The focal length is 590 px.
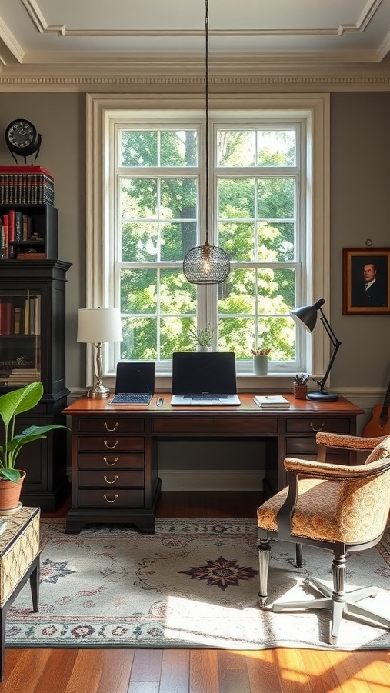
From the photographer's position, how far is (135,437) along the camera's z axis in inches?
139

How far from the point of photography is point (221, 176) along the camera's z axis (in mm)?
4418

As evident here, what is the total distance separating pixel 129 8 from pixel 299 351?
8.30 ft

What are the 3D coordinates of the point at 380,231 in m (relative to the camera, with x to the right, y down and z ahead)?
(1.34, -0.83, 4.25)

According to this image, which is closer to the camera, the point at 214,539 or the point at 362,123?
the point at 214,539

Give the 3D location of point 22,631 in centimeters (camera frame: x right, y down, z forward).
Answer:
(-71, 118, 246)

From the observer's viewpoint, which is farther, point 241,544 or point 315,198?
point 315,198

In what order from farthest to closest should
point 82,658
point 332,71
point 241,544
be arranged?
1. point 332,71
2. point 241,544
3. point 82,658

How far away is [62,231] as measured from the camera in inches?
169

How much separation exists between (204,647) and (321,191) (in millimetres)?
3102

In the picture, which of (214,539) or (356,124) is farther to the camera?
(356,124)

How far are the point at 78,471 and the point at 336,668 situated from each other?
188 centimetres

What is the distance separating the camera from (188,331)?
175 inches

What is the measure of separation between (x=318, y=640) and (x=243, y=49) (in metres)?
3.62

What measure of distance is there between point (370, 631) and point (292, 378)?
2.05m

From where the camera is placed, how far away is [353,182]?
4.24 metres

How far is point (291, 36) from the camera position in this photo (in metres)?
3.83

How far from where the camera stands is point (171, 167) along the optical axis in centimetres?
441

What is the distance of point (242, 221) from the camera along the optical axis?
441 centimetres

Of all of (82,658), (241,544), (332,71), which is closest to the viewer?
(82,658)

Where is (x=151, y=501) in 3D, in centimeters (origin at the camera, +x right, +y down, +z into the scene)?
(-27, 94, 360)

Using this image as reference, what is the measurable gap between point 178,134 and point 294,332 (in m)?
1.72

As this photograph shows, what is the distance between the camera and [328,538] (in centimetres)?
243
